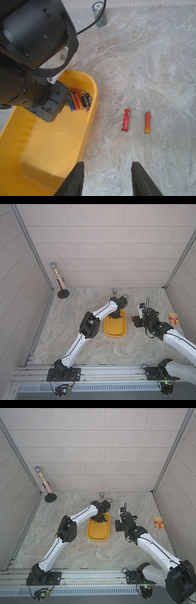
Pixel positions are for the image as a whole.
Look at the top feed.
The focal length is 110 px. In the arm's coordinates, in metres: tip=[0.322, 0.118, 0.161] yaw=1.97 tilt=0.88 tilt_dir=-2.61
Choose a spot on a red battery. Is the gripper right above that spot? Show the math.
Red battery: at (125, 120)
Spot straight below the gripper: (118, 159)
Offset right in the image ≈ 0.018 m
Offset up in the image ≈ 0.075 m
Image right, in the arm's axes = (cos(yaw), sin(yaw)) = (cos(1.97), sin(1.97)) = (-0.389, 0.921)
Image up, in the arm's axes = (-sin(yaw), cos(yaw)) = (-0.921, -0.389)
Move = offset right * image right + offset up * image up = 0.018 * (-0.389, 0.921) + 0.075 * (-0.921, -0.389) = (-0.076, -0.013) m
Goal = tip + move = (0.322, 0.118) + (-0.076, -0.013) = (0.246, 0.105) m
Distance to move = sqrt((-0.076)^2 + (-0.013)^2) = 0.077 m
Lined up (within 0.02 m)? 0.077 >= 0.02, so no
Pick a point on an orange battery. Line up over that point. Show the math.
Orange battery: at (147, 122)
Spot straight below the gripper: (118, 159)
Offset right in the image ≈ 0.065 m
Offset up in the image ≈ 0.070 m
Image right, in the arm's axes = (cos(yaw), sin(yaw)) = (cos(1.97), sin(1.97)) = (-0.389, 0.921)
Image up, in the arm's axes = (-sin(yaw), cos(yaw)) = (-0.921, -0.389)
Move = offset right * image right + offset up * image up = 0.065 * (-0.389, 0.921) + 0.070 * (-0.921, -0.389) = (-0.090, 0.033) m
Goal = tip + move = (0.322, 0.118) + (-0.090, 0.033) = (0.232, 0.151) m
Distance to move = sqrt((-0.090)^2 + 0.033^2) = 0.096 m
Lined up to begin with (within 0.02 m)? 0.096 >= 0.02, so no
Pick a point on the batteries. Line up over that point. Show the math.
Batteries: at (79, 101)
Spot straight below the gripper: (118, 159)
Offset right in the image ≈ -0.095 m
Offset up in the image ≈ 0.122 m
Image right, in the arm's axes = (cos(yaw), sin(yaw)) = (cos(1.97), sin(1.97)) = (-0.389, 0.921)
Image up, in the arm's axes = (-sin(yaw), cos(yaw)) = (-0.921, -0.389)
Move = offset right * image right + offset up * image up = -0.095 * (-0.389, 0.921) + 0.122 * (-0.921, -0.389) = (-0.075, -0.135) m
Goal = tip + move = (0.322, 0.118) + (-0.075, -0.135) = (0.247, -0.017) m
Distance to move = sqrt((-0.075)^2 + (-0.135)^2) = 0.154 m
Lined up to begin with (within 0.02 m)? 0.154 >= 0.02, so no
